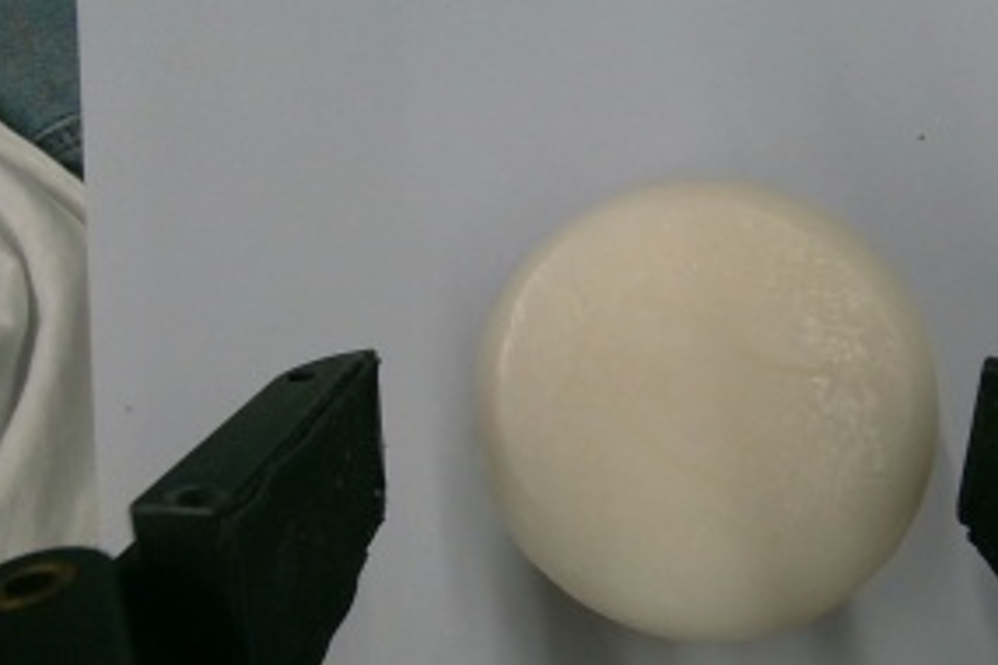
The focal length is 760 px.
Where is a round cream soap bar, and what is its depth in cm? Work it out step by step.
Position in the image: (709, 407)
Opposite edges: (654, 186), (765, 631)
Size in pixels = √((765 − 654)² + (631 − 186)²) = 459 px
Physical size ≈ 6.0 cm
Distance from the camera = focal length × physical size ÷ size in pixels = 760 × 6.0 ÷ 459 = 9.9 cm
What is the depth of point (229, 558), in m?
0.06
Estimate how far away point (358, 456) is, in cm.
8.7
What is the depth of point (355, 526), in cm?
8.5
